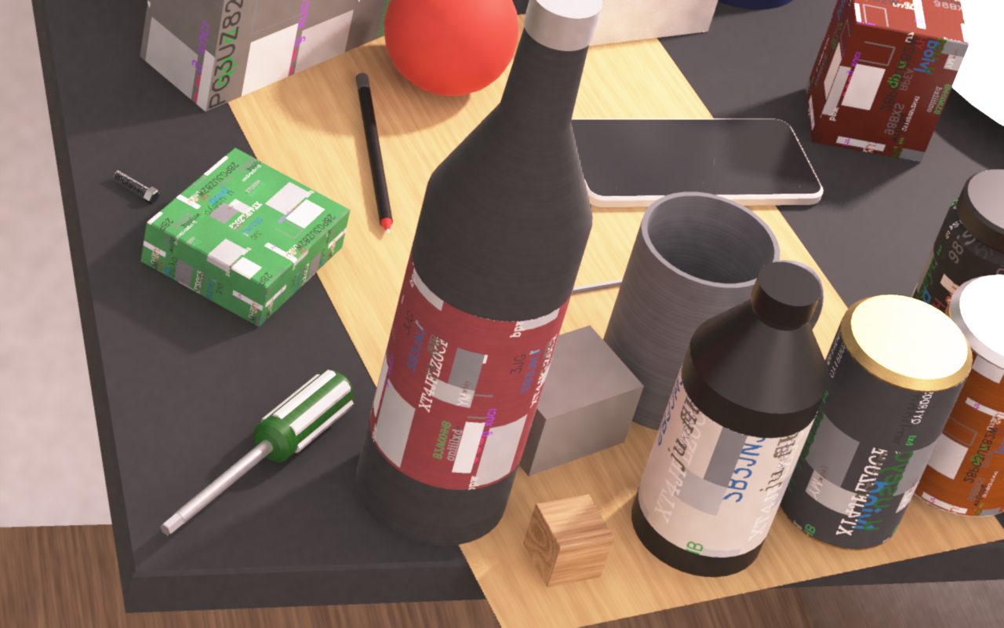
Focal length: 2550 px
I'd like the distance from the camera to the bolt @ <137, 187>. about 1.37 m
distance from camera to the pen @ <374, 151>? about 1.43 m
What's the straight distance from the bolt @ <137, 187> over to the box @ <885, 74>? about 0.45 m
Is it the surface at <67, 470> or the box @ <885, 74> that's farther from the camera? the surface at <67, 470>
what is distance of the surface at <830, 214> to the camera about 1.49 m
From this vantage point, how far off is the surface at <74, 31>? about 1.47 m
